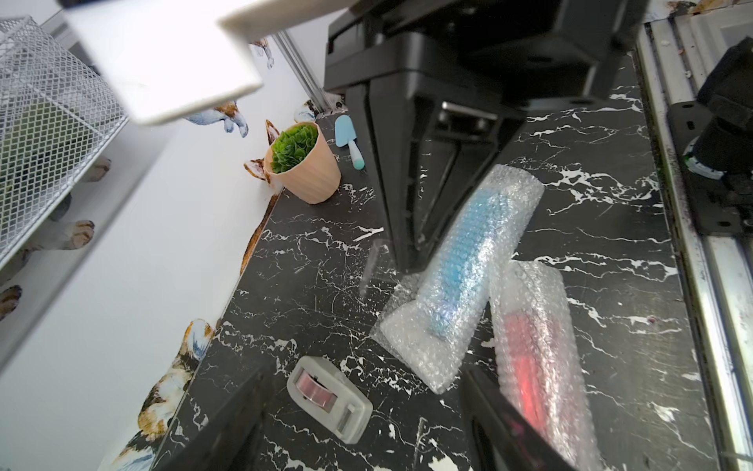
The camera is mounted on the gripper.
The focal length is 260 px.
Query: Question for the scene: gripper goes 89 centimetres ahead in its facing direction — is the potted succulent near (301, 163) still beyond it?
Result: no
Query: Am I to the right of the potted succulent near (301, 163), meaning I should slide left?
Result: yes
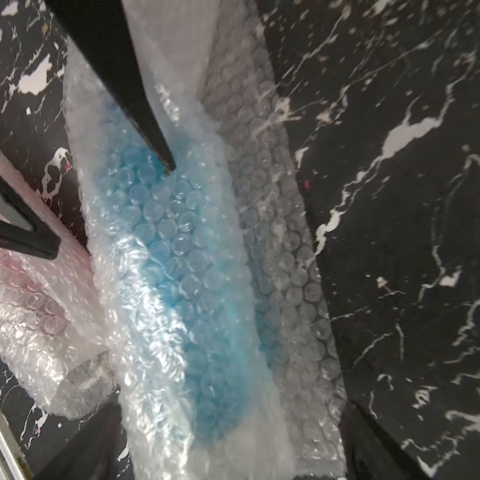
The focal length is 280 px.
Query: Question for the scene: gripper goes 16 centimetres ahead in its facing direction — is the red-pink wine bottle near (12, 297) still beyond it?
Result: no
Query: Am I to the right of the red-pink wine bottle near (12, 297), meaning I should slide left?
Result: yes
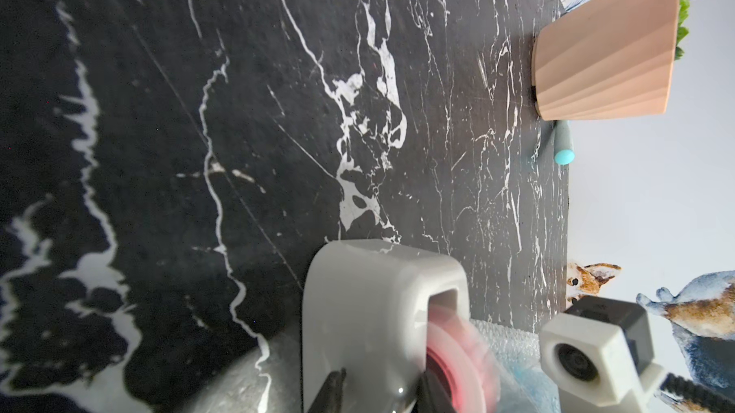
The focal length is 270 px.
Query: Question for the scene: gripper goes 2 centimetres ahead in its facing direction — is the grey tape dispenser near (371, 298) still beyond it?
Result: no
